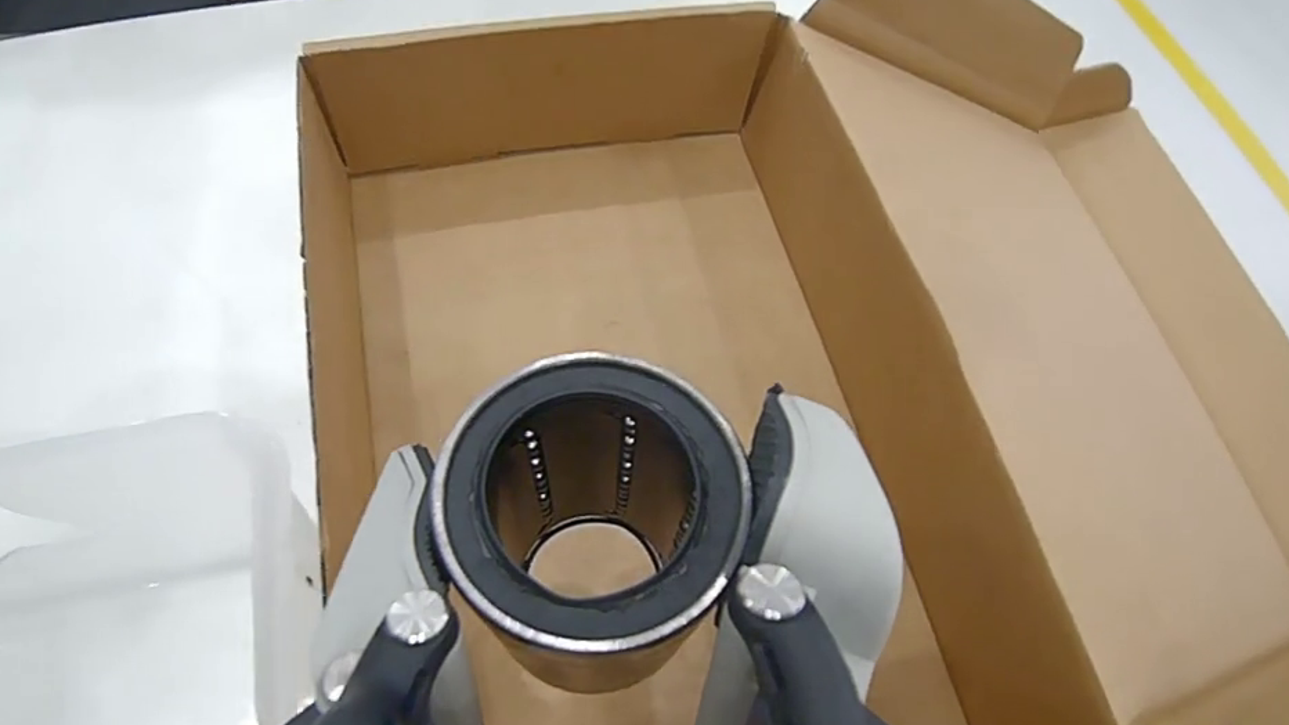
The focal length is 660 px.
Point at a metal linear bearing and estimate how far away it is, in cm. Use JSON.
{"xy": [594, 628], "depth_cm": 9.9}
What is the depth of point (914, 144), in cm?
28.5
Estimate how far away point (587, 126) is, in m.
0.324
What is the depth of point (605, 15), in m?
0.280
